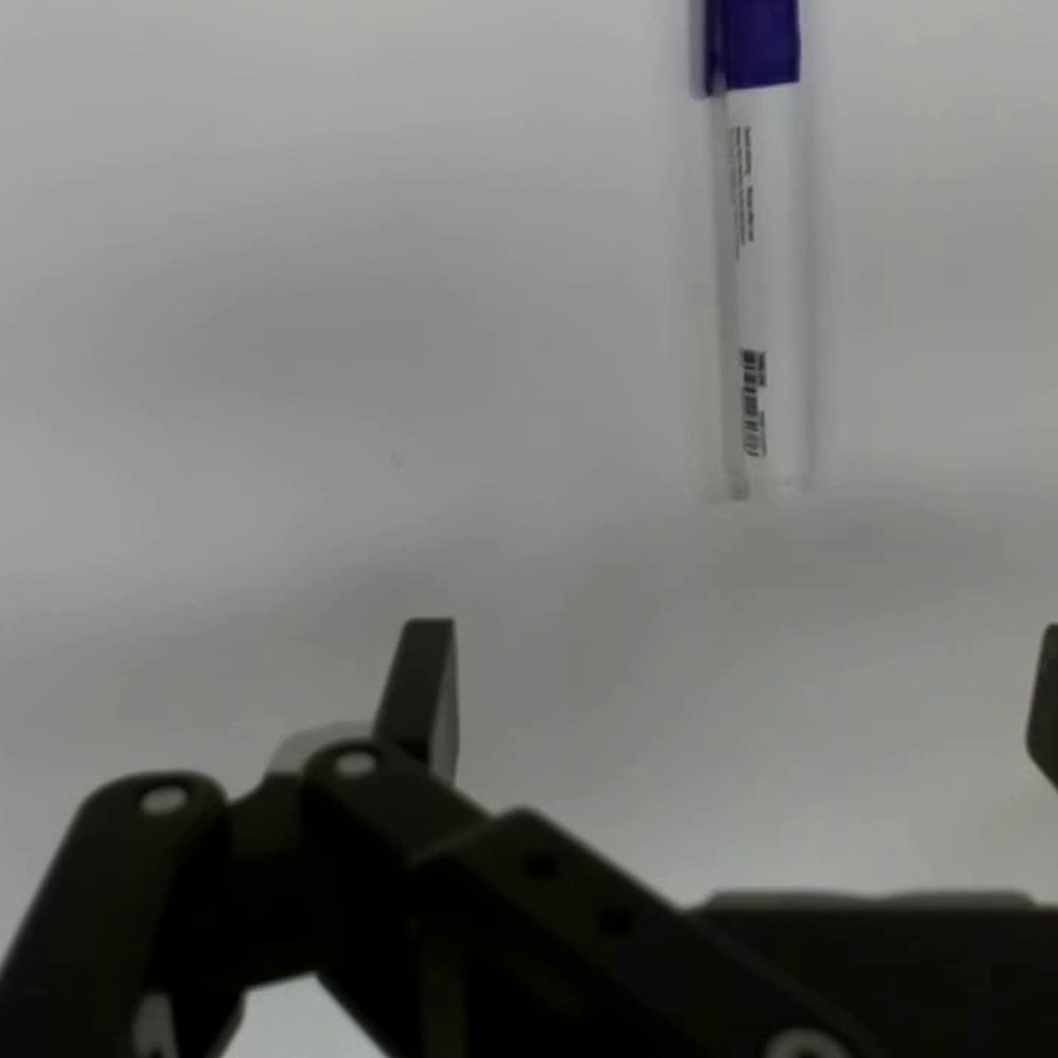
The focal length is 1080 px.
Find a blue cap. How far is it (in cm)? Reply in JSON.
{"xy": [756, 56], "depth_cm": 22.1}
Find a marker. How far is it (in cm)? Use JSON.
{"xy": [782, 398], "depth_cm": 24.9}
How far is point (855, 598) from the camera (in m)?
0.285
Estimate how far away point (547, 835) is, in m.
0.097
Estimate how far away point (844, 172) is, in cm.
24.3
